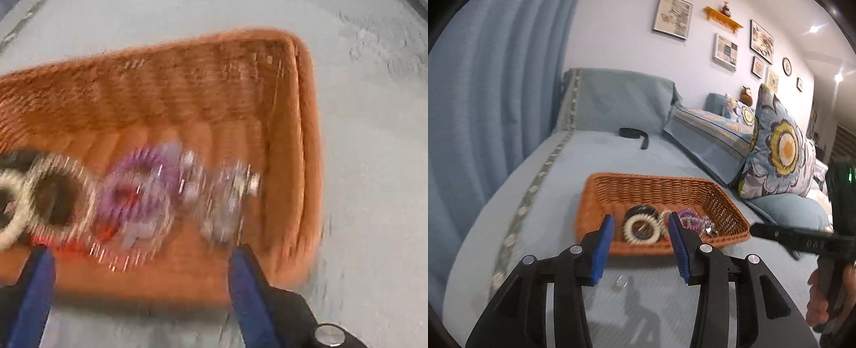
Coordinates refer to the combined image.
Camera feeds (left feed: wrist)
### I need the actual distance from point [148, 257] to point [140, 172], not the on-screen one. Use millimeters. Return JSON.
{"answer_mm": 52}

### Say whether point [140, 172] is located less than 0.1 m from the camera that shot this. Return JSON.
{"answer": false}

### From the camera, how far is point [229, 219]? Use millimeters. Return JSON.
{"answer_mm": 233}

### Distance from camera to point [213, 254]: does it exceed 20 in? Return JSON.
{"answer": false}

